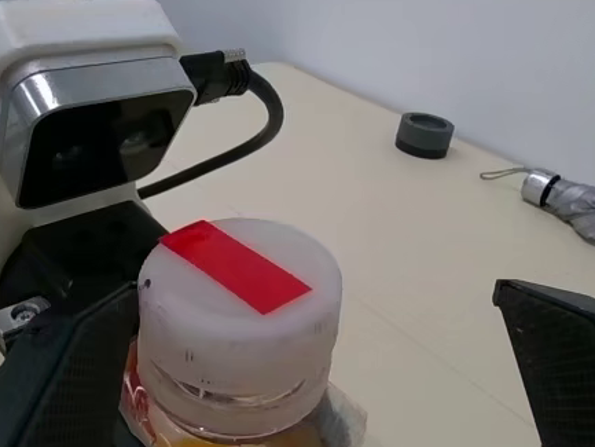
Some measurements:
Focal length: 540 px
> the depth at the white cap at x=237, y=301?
~10.1 centimetres
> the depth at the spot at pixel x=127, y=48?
~12.8 centimetres
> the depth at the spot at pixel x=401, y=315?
~38.6 centimetres
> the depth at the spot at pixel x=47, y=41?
~11.5 centimetres
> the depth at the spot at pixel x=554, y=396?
~8.6 centimetres
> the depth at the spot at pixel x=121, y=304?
~9.1 centimetres
